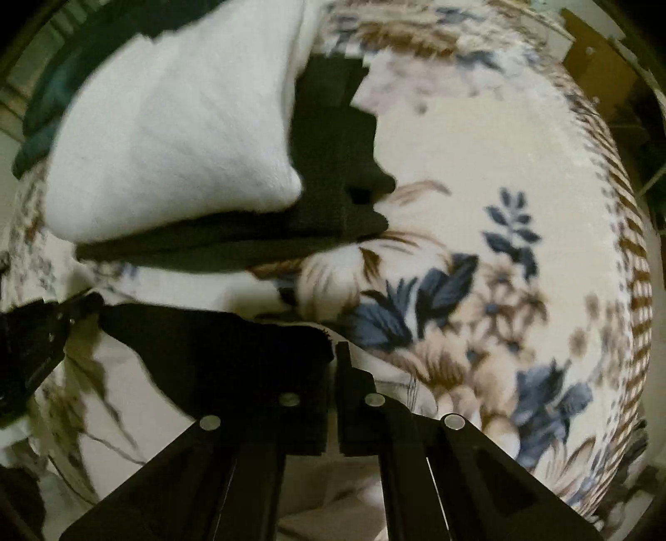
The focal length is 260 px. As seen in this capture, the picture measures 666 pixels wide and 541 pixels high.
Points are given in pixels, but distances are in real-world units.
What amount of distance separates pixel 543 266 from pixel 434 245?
101mm

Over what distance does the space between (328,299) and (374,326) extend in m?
0.04

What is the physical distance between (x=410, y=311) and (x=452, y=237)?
65mm

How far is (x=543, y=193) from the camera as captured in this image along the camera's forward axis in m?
0.16

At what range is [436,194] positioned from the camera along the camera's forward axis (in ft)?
0.58

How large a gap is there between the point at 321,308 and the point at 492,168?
0.18m

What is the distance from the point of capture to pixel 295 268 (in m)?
0.19

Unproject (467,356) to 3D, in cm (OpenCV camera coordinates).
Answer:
(9.5, 5.5, 15.9)

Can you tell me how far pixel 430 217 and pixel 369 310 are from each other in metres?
0.08

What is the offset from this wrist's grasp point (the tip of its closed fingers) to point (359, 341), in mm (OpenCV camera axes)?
(17, 5, 41)

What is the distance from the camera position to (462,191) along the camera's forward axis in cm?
17.5

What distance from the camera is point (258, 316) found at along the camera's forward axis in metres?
0.18

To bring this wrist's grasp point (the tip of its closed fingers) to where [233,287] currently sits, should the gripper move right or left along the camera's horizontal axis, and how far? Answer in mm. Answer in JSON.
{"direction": "left", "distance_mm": 79}

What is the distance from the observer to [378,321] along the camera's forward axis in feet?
0.56

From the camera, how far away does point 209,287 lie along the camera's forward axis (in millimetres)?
191

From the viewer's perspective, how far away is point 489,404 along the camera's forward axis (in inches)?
5.79

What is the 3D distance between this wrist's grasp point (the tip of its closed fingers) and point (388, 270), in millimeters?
76

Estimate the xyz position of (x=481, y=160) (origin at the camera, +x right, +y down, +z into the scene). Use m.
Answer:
(0.124, -0.101, 0.172)

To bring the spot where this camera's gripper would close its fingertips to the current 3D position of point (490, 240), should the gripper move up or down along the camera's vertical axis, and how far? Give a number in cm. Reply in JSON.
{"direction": "up", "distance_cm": 6.7}

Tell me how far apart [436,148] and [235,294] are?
0.20 meters

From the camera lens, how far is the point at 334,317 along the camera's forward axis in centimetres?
17.6

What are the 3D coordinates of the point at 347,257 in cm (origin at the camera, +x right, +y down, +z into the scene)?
(1.0, -1.7, 18.3)

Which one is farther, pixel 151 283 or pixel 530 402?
pixel 151 283
